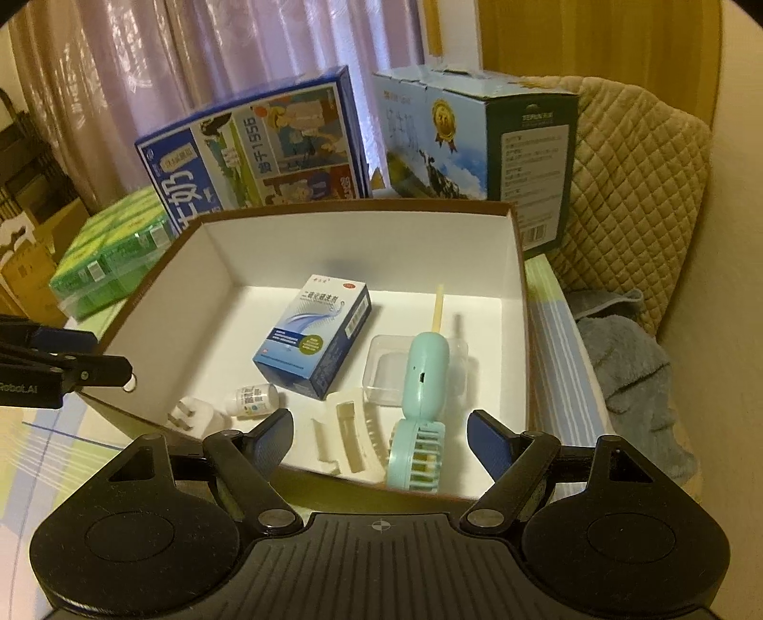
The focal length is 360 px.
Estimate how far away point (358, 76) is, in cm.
102.2
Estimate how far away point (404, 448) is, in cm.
21.2
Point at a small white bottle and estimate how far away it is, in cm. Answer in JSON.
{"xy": [252, 399], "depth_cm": 29.9}
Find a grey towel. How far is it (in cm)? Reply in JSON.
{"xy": [630, 372], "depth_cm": 48.7}
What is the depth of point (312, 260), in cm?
38.2
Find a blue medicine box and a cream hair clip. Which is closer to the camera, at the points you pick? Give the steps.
Blue medicine box: pixel (317, 336), depth ≈ 31.5 cm
Cream hair clip: pixel (353, 441), depth ≈ 26.4 cm
Comparison: 26.4 < 31.5
Closer to the camera: cream hair clip
